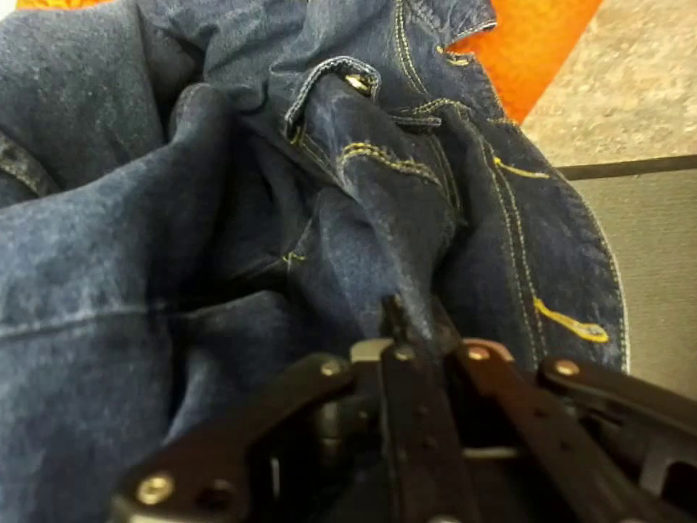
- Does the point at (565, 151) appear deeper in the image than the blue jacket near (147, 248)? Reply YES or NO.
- YES
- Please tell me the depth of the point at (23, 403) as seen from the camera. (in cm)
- Estimated at 11.8 cm.
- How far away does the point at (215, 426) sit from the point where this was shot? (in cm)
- Roughly 9.9 cm.
